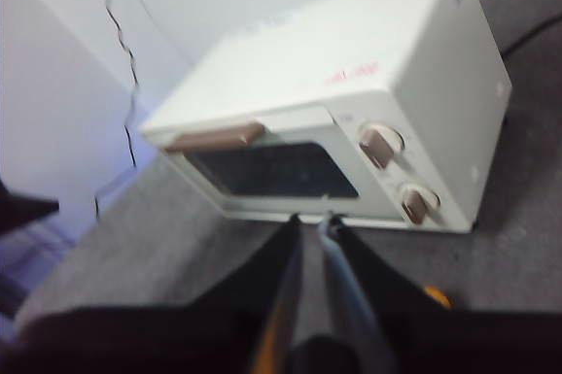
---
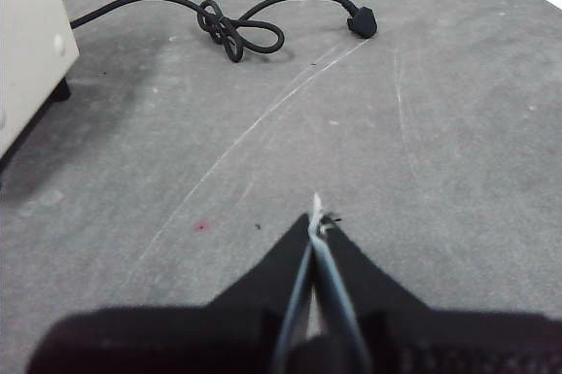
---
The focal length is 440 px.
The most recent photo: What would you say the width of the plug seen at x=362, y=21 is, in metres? 0.033
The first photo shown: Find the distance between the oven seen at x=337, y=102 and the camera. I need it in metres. 0.339
